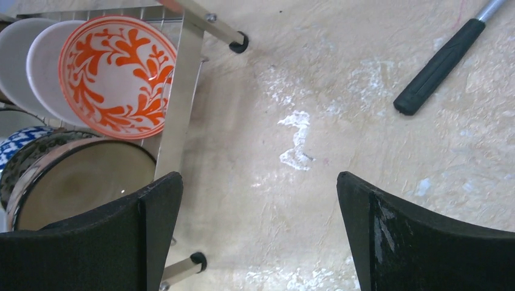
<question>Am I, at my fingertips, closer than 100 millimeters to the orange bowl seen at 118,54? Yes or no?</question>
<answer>No</answer>
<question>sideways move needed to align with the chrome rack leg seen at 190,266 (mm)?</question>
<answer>Left 80 millimeters</answer>
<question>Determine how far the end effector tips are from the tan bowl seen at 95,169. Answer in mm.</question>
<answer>About 184 millimeters</answer>
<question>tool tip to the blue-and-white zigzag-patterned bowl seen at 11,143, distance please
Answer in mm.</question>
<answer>About 321 millimeters</answer>
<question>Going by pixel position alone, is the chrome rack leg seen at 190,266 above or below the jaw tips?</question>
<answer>Below</answer>
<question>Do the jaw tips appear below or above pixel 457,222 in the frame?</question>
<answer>Above</answer>
